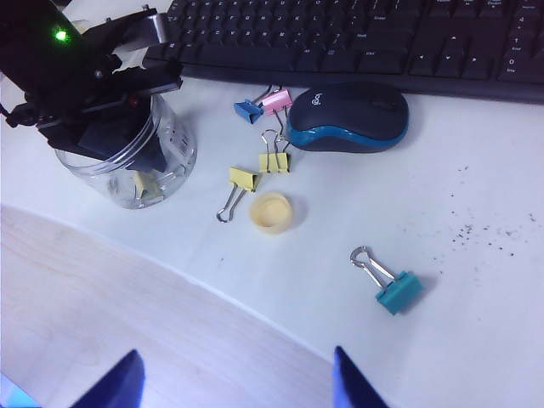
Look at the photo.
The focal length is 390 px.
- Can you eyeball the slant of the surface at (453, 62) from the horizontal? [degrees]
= 10
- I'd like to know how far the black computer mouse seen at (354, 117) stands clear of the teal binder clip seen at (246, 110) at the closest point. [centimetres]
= 5.0
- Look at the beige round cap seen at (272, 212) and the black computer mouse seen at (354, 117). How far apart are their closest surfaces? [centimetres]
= 4.1
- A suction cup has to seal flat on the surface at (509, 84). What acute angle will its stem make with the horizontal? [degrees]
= 59
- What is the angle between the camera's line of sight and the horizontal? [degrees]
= 55
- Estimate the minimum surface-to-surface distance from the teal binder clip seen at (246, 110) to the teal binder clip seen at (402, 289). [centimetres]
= 17.0
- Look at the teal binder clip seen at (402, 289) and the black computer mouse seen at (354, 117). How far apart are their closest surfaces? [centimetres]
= 8.3
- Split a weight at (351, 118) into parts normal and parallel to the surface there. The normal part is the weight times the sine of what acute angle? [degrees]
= 67
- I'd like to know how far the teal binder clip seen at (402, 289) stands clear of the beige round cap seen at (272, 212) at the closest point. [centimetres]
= 6.0
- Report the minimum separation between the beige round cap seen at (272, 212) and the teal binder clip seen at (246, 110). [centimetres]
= 8.7
